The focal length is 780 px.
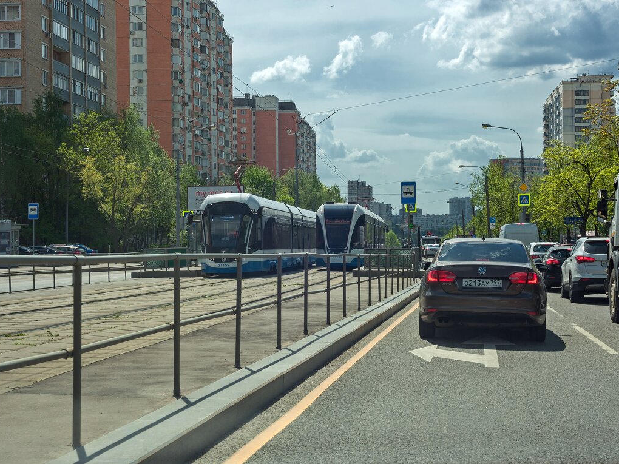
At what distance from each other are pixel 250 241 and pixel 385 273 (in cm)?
1250

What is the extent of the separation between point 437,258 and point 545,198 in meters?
39.8

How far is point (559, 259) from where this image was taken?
23664mm

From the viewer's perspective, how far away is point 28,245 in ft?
195

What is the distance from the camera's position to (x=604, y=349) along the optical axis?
399 inches

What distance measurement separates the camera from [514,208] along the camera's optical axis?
246ft

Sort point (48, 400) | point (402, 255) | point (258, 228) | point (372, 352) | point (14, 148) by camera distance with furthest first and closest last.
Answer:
1. point (14, 148)
2. point (258, 228)
3. point (402, 255)
4. point (372, 352)
5. point (48, 400)

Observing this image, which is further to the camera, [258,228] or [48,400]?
[258,228]

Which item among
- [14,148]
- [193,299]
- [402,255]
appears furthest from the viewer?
[14,148]

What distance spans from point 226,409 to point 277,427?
43 cm

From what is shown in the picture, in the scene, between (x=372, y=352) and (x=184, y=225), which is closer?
(x=372, y=352)

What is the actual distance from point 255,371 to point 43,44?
63.8 metres

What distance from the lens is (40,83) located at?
64.6 m

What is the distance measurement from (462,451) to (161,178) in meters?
58.9

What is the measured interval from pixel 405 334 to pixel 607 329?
3516 mm

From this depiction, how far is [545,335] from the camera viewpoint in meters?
11.4

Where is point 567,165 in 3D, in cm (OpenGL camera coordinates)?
(1520, 390, -4592)

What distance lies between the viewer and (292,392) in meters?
7.13

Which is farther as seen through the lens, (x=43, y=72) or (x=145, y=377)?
(x=43, y=72)

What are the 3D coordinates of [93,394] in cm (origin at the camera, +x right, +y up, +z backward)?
(-164, -123, -594)

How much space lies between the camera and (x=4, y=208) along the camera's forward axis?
192ft

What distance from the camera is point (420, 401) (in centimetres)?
673

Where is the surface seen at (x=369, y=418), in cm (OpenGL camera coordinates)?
(47, -144, -604)
